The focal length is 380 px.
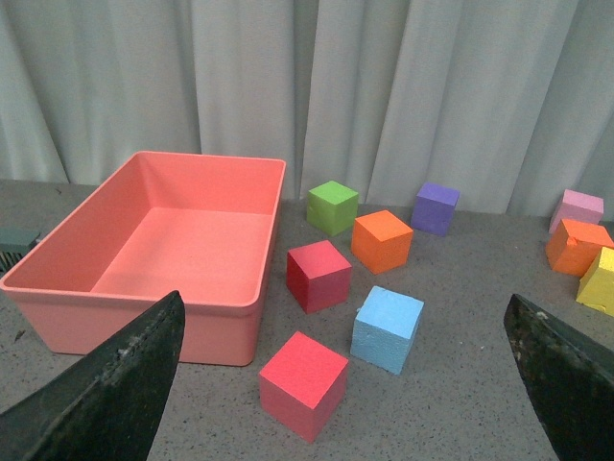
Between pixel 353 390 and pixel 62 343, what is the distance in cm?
30.2

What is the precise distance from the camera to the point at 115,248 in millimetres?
540

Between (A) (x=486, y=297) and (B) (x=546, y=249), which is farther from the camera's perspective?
(B) (x=546, y=249)

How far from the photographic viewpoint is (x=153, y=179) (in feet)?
2.07

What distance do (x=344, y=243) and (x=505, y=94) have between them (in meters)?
0.34

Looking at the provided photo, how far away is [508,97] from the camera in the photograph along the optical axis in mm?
601

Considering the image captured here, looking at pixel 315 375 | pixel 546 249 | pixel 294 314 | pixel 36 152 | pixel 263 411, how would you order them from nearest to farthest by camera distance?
pixel 315 375 < pixel 263 411 < pixel 294 314 < pixel 546 249 < pixel 36 152

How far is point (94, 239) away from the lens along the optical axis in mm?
489

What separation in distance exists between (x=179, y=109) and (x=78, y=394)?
0.66 metres

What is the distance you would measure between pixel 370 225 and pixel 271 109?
0.848 feet

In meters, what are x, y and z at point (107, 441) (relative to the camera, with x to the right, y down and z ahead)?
(-0.036, 0.037, 0.068)

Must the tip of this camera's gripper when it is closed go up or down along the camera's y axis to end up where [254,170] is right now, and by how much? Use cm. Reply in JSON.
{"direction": "up", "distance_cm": 12.4}

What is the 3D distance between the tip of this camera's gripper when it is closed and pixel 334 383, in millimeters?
260

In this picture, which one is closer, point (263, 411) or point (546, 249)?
point (263, 411)

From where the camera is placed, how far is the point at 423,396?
1.280 feet

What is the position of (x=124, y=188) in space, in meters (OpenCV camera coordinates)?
(-0.270, -0.070, 0.564)

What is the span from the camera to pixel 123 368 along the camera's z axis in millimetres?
71

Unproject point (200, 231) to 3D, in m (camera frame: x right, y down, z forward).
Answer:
(-0.167, -0.007, 0.606)

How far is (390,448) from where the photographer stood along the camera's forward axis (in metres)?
0.34

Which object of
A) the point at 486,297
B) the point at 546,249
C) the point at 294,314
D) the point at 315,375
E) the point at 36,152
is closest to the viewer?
the point at 315,375

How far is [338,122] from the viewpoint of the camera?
0.63 metres

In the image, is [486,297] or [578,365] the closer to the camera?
[578,365]

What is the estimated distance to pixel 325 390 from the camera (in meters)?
0.32

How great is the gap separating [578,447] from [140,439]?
0.09 m

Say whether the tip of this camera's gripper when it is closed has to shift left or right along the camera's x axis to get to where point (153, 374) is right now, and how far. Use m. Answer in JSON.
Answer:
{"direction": "left", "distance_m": 0.043}

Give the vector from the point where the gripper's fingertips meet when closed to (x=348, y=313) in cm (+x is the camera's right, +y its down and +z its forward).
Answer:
(4.3, 7.9, 38.1)

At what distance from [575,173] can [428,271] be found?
0.34 m
